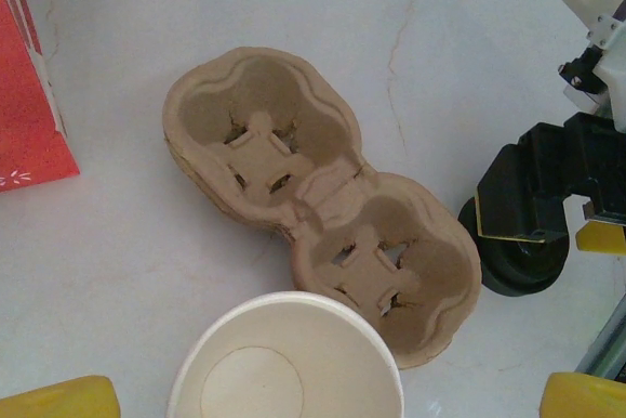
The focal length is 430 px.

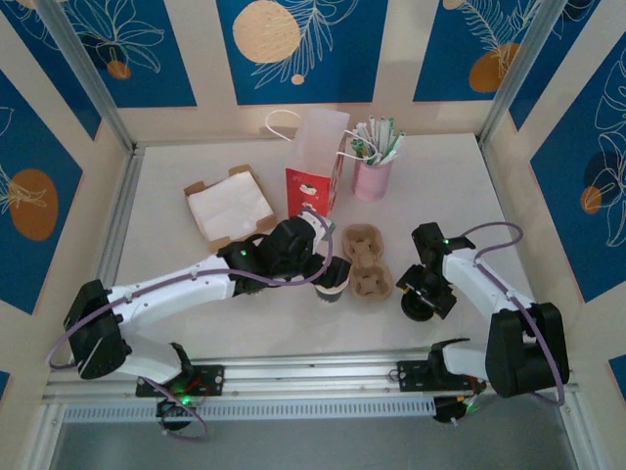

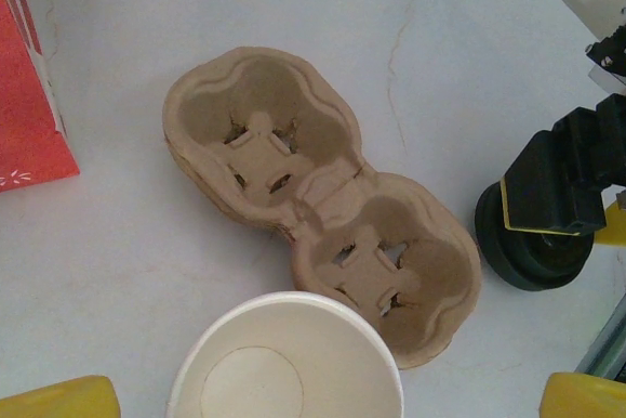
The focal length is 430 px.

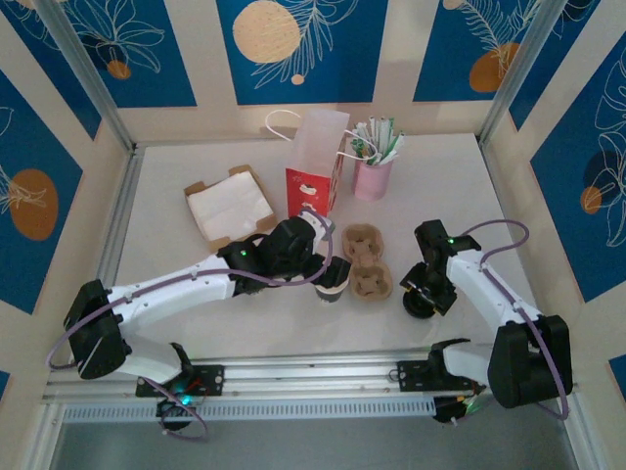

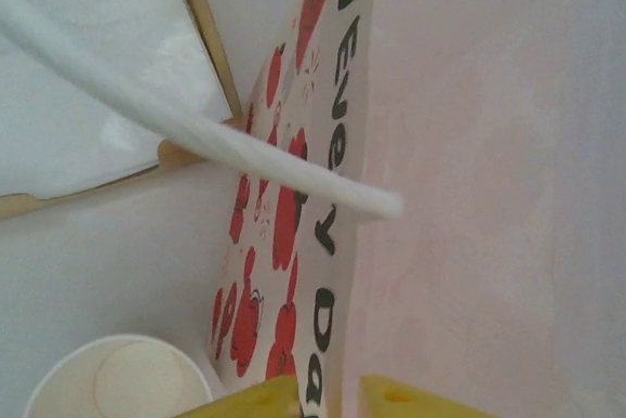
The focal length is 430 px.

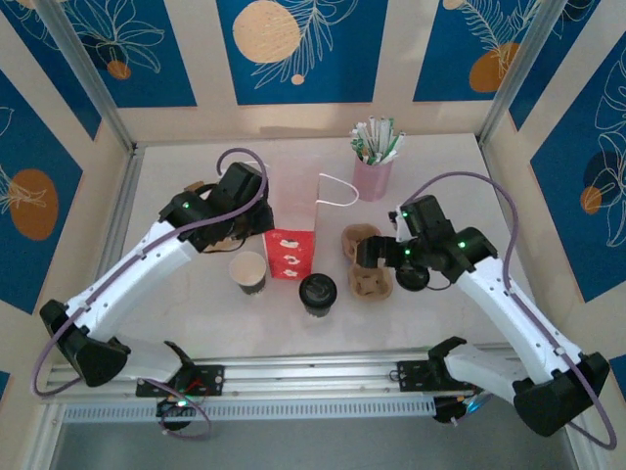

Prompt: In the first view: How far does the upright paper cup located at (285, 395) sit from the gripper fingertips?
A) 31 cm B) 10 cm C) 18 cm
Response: C

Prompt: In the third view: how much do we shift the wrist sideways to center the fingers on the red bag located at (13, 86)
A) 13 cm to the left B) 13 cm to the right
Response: A

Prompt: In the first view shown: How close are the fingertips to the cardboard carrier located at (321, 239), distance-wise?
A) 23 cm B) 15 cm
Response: B

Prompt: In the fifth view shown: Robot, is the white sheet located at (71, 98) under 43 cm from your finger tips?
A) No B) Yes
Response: B

